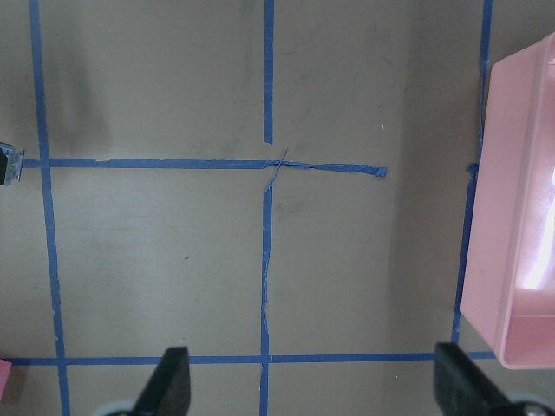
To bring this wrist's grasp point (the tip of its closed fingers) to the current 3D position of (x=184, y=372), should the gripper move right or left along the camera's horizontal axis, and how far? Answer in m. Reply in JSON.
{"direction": "left", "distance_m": 0.045}

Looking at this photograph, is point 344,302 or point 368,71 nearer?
point 368,71

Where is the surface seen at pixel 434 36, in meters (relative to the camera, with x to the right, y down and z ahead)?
(0.168, -0.187, 0.435)

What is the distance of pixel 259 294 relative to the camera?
477 millimetres

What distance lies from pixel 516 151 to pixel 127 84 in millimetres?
400

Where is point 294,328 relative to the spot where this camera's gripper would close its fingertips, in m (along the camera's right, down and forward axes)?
(0.007, 0.086, 0.327)

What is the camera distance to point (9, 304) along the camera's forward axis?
18.29 inches

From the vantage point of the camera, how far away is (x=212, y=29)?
0.422m

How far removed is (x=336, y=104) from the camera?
1.451 ft

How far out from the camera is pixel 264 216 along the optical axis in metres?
0.461

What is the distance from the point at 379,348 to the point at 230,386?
19.0 centimetres

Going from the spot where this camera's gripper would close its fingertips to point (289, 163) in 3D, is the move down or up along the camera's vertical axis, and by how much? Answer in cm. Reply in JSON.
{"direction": "up", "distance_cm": 10.9}

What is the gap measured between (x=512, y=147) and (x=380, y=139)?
5.12 inches

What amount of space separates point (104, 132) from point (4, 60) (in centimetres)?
12.3

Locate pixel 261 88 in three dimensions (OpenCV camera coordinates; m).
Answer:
(-0.019, -0.130, 0.435)

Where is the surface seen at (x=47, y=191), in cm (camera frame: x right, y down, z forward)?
(-25.5, -1.9, 44.3)

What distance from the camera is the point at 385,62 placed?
437mm

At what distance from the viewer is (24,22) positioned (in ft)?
1.350

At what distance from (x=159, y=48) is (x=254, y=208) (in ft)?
0.650

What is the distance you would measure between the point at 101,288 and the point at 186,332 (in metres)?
0.112

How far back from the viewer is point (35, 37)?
41.5 cm

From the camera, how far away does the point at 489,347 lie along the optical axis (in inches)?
19.92

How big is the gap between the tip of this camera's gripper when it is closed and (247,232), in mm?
308

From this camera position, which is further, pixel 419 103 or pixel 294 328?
pixel 294 328

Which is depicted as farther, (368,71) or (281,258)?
(281,258)
